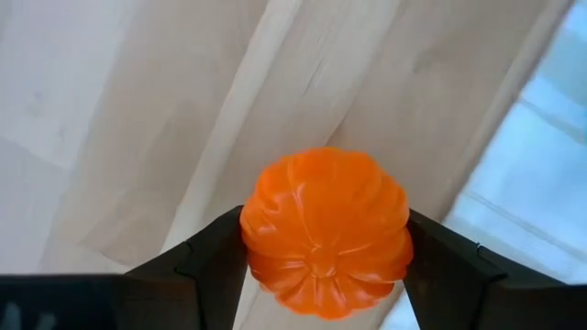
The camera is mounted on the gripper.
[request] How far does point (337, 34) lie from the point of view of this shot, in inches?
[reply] 4.5 inches
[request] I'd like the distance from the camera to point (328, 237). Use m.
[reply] 0.079 meters
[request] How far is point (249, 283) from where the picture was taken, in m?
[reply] 0.125 meters
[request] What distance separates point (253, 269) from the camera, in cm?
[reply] 8.7 centimeters
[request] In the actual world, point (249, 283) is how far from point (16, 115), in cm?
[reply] 12.0 centimeters
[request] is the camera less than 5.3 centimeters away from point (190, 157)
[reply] no
